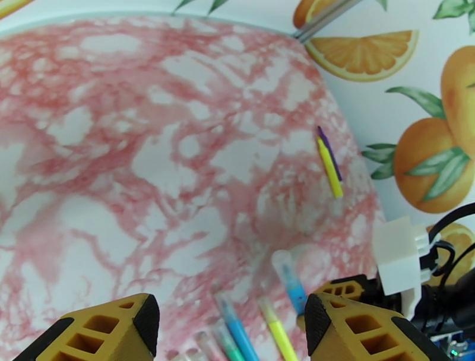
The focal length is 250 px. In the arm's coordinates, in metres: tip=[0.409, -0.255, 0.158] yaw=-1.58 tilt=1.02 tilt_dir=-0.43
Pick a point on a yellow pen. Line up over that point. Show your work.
Yellow pen: pixel (325, 155)
Spot straight below the gripper: (141, 291)
Error right in the picture ≈ 0.298 m
Error up in the picture ≈ 0.234 m
Picture right, in the arm's axes = (cos(yaw), sin(yaw)) = (cos(-1.58), sin(-1.58)) = (-0.009, -1.000)
Picture up, in the arm's axes = (-sin(yaw), cos(yaw)) = (1.000, -0.009)
Move = error right × picture right + error up × picture up = 0.298 × (-0.009, -1.000) + 0.234 × (1.000, -0.009) = (0.231, -0.300) m
Target = tip + move = (0.409, -0.255) + (0.231, -0.300) = (0.640, -0.555) m
Distance to move = √(0.231² + (-0.300)²) = 0.379 m
Lined up already (within 0.02 m)? 0.379 ≥ 0.02, so no
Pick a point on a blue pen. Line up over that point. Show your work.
Blue pen: pixel (228, 312)
Spot straight below the gripper: (141, 291)
Error right in the picture ≈ 0.094 m
Error up in the picture ≈ -0.019 m
Picture right, in the arm's axes = (cos(yaw), sin(yaw)) = (cos(-1.58), sin(-1.58)) = (-0.009, -1.000)
Picture up, in the arm's axes = (-sin(yaw), cos(yaw)) = (1.000, -0.009)
Move = error right × picture right + error up × picture up = 0.094 × (-0.009, -1.000) + (-0.019) × (1.000, -0.009) = (-0.020, -0.094) m
Target = tip + move = (0.409, -0.255) + (-0.020, -0.094) = (0.389, -0.349) m
Distance to move = √((-0.020)² + (-0.094)²) = 0.096 m
Lined up already (within 0.02 m)? 0.096 ≥ 0.02, so no
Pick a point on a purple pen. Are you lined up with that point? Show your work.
Purple pen: pixel (322, 136)
Spot straight below the gripper: (141, 291)
Error right in the picture ≈ 0.299 m
Error up in the picture ≈ 0.277 m
Picture right, in the arm's axes = (cos(yaw), sin(yaw)) = (cos(-1.58), sin(-1.58)) = (-0.009, -1.000)
Picture up, in the arm's axes = (-sin(yaw), cos(yaw)) = (1.000, -0.009)
Move = error right × picture right + error up × picture up = 0.299 × (-0.009, -1.000) + 0.277 × (1.000, -0.009) = (0.274, -0.301) m
Target = tip + move = (0.409, -0.255) + (0.274, -0.301) = (0.683, -0.556) m
Distance to move = √(0.274² + (-0.301)²) = 0.407 m
Lined up (within 0.02 m)? 0.407 ≥ 0.02, so no
